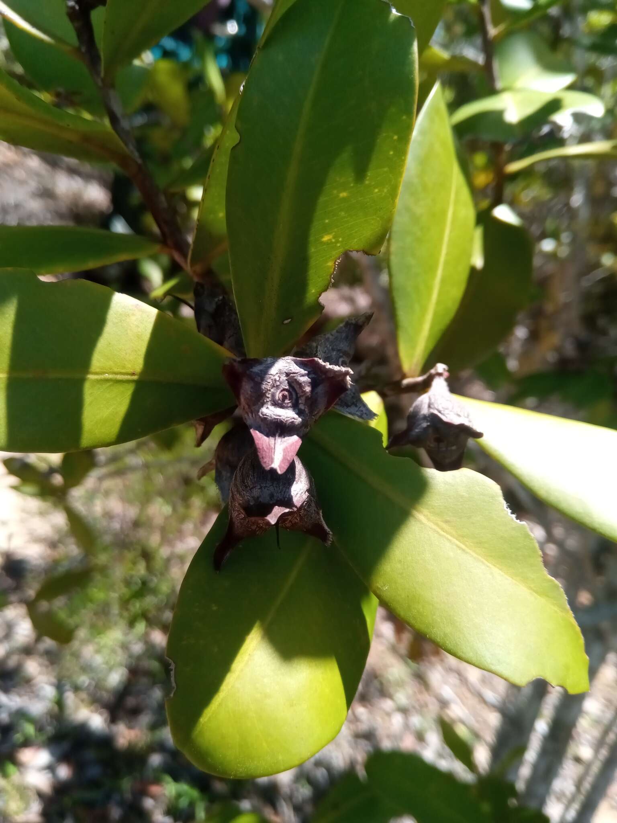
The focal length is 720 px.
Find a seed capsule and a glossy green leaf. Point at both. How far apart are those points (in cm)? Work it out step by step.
Seed capsule: pixel (284, 402), depth ≈ 13.8 cm
Glossy green leaf: pixel (430, 237), depth ≈ 19.9 cm
Gap across the image ≈ 6.0 cm
Depth gap = 19.9 - 13.8 = 6.1 cm
Distance = sqrt(gap across the image^2 + depth gap^2) = sqrt(6.0^2 + 6.1^2) = 8.6 cm
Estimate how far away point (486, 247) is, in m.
0.252
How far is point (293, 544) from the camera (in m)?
0.167
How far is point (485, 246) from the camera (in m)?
0.252
